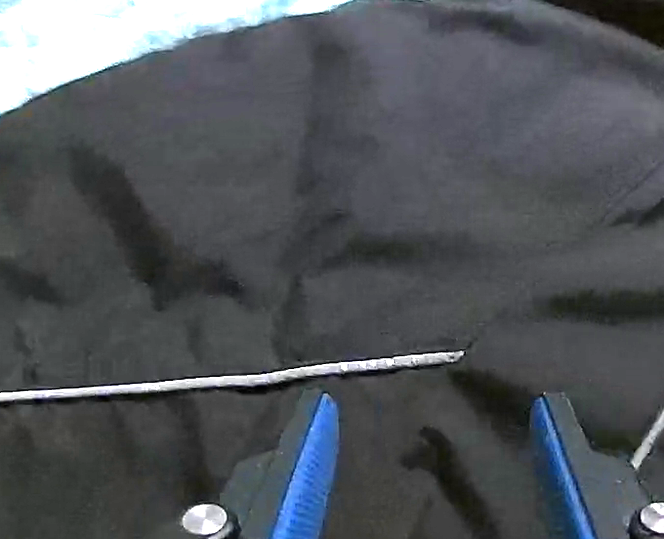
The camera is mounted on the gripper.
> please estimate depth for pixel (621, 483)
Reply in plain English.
It's 0.079 m away.
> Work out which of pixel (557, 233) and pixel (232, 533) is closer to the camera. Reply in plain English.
Pixel (232, 533), by the look of it.
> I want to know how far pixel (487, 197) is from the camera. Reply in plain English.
The depth is 0.184 m.
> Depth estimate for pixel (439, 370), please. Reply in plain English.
About 0.172 m from the camera.
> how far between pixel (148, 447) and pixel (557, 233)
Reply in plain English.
Roughly 0.142 m.
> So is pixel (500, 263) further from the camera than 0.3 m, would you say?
no
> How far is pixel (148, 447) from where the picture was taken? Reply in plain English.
I'd estimate 0.170 m.
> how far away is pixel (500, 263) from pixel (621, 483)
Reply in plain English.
Straight line: 0.105 m.
